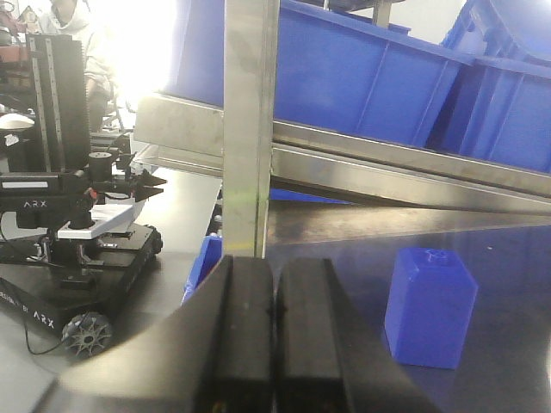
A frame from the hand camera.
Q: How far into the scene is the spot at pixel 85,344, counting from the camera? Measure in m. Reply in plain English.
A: The z-distance from the camera to the spot at pixel 85,344 is 1.346 metres.
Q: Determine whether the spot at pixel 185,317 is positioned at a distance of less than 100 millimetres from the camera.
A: yep
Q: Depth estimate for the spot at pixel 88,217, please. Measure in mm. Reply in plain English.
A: The range from the camera to the spot at pixel 88,217 is 1198 millimetres.
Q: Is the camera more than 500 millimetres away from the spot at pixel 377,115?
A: yep
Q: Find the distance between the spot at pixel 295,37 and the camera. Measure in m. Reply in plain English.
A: Measured from the camera, the spot at pixel 295,37 is 0.614 metres away.
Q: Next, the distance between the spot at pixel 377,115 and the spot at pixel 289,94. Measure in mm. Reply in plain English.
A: The distance separating the spot at pixel 377,115 and the spot at pixel 289,94 is roughly 144 millimetres.
